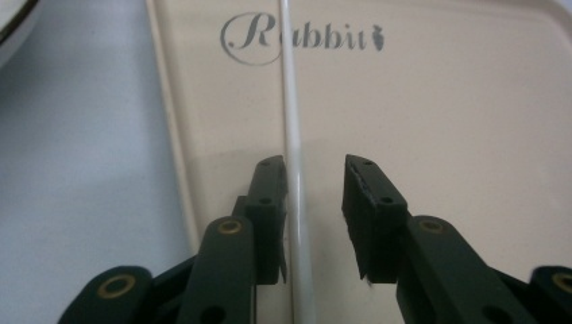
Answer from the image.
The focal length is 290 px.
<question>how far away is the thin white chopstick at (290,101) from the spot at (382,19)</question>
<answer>0.097 metres.</answer>
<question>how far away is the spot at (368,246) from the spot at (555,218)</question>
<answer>0.177 metres.</answer>
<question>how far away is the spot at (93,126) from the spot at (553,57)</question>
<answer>0.350 metres.</answer>
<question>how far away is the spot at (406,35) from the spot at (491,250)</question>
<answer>0.134 metres.</answer>
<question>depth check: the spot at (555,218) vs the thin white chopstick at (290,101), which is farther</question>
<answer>The spot at (555,218).</answer>
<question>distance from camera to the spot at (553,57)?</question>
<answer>0.257 metres.</answer>
